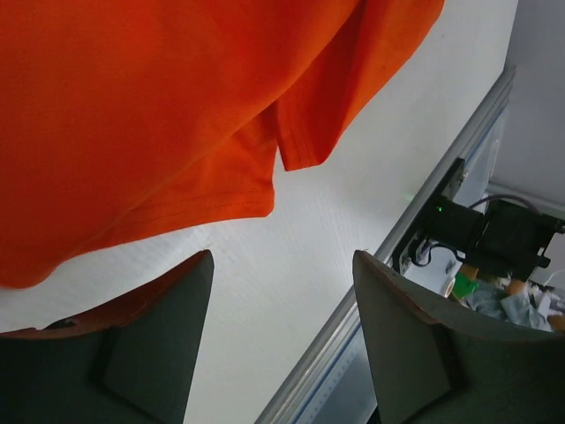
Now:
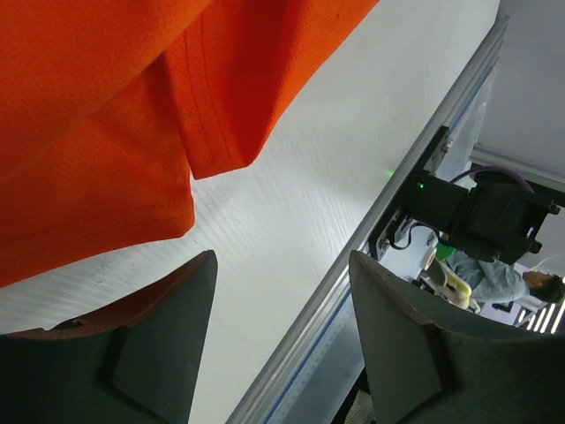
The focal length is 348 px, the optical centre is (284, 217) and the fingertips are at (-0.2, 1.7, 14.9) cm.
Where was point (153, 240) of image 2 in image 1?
[246, 216]
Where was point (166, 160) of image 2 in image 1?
[261, 160]
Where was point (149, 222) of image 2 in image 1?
[244, 203]
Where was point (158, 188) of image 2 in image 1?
[254, 179]
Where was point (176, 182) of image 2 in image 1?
[265, 176]
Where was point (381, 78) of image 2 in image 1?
[406, 114]
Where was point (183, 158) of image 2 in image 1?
[273, 158]
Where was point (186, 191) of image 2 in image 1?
[271, 183]
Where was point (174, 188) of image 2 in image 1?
[263, 180]
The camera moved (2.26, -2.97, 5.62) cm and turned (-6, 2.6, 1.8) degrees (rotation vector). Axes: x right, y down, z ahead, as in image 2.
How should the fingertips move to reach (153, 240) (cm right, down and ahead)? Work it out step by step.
Match in image 1: (246, 216)
Lens distortion: small
With the camera's turn undone = (246, 216) rotated by (6, -2.6, -1.8) degrees = (229, 181)
Shift in x = 229 - 153 = 76 px
Pixels from centre = 229 - 284 = -55 px
Depth = (focal length * move right - pixels from centre * move ahead) / shift = (348 * 2.26 - (-55) * 5.62) / 76 = (786.48 - (-309.1)) / 76 = 1095.58 / 76 = 14.4 cm
Right of the camera = (x - centre x) * depth / focal length = (153 - 284) * 14.4 / 348 = -5.4 cm
Down from the camera = (y - centre y) * depth / focal length = (240 - 217) * 14.4 / 348 = 1.0 cm
From the fingertips = (right, down, depth) - fingertips = (-5.4, 1.0, 14.4) - (-0.2, 1.7, 14.9) = (-5.2, -0.7, -0.5) cm
Between the fingers? no
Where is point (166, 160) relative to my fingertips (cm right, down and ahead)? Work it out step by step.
Match in image 1: (261, 160)
Lens distortion: small
With the camera's turn undone = (261, 160) rotated by (6, -2.6, -1.8) degrees = (242, 122)
Shift in x = 242 - 166 = 76 px
Pixels from centre = 242 - 284 = -42 px
Depth = (focal length * move right - pixels from centre * move ahead) / shift = (348 * 2.26 - (-42) * 5.62) / 76 = (786.48 - (-236.04)) / 76 = 1022.52 / 76 = 13.5 cm
Right of the camera = (x - centre x) * depth / focal length = (166 - 284) * 13.5 / 348 = -4.6 cm
Down from the camera = (y - centre y) * depth / focal length = (160 - 217) * 13.5 / 348 = -2.2 cm
From the fingertips = (right, down, depth) - fingertips = (-4.6, -2.2, 13.5) - (-0.2, 1.7, 14.9) = (-4.4, -3.9, -1.4) cm
Between the fingers? no
